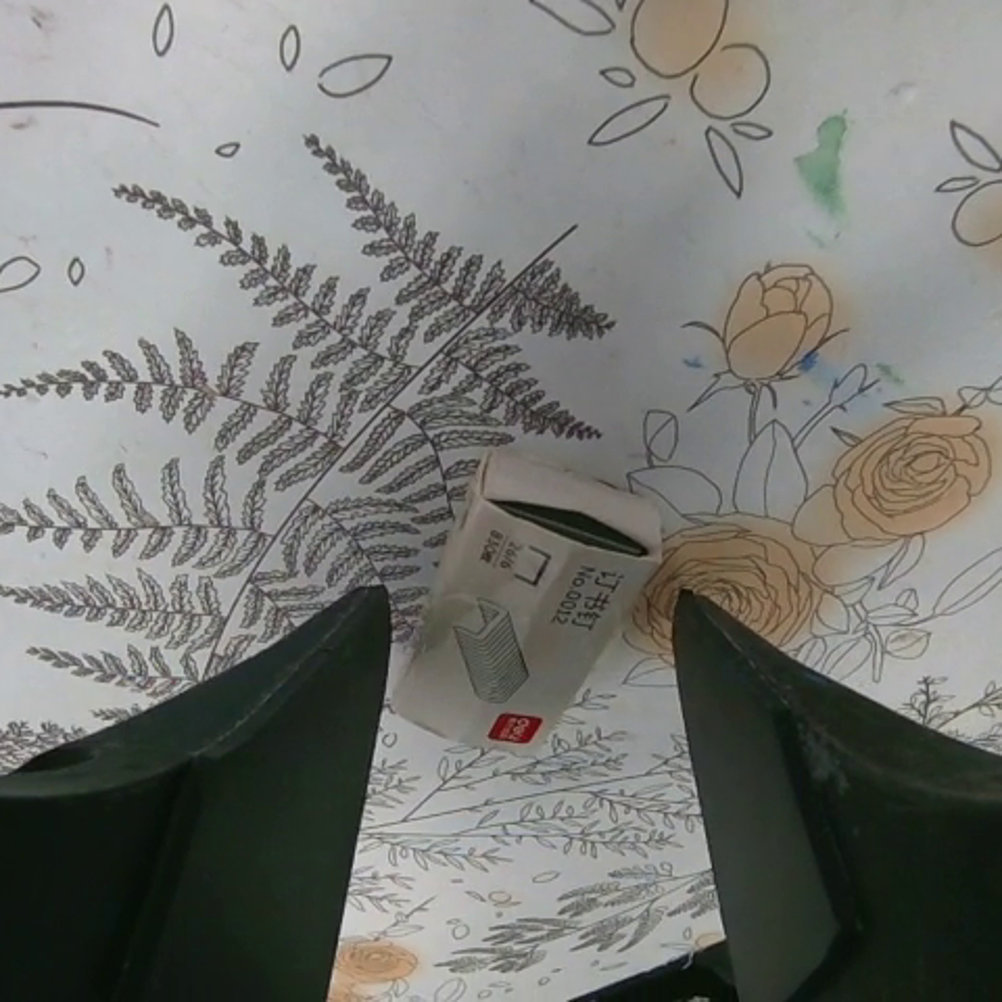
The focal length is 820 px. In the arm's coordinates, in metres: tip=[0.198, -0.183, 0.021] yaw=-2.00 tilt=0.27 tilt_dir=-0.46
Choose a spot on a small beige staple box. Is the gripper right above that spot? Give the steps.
Small beige staple box: pixel (552, 552)
Spot straight below the gripper: (531, 607)
Offset right in the picture ≈ 0.004 m
Offset up in the picture ≈ 0.020 m
Picture right, in the arm's axes = (cos(yaw), sin(yaw)) = (cos(-2.00), sin(-2.00)) = (-0.416, -0.909)
Picture up, in the arm's axes = (-sin(yaw), cos(yaw)) = (0.909, -0.416)
Move = offset right * picture right + offset up * picture up = 0.004 * (-0.416, -0.909) + 0.020 * (0.909, -0.416) = (0.017, -0.012) m
Goal = tip + move = (0.198, -0.183) + (0.017, -0.012) = (0.215, -0.195) m
Length of the move = sqrt(0.017^2 + (-0.012)^2) = 0.021 m
Lined up (within 0.02 m)? 0.021 >= 0.02, so no
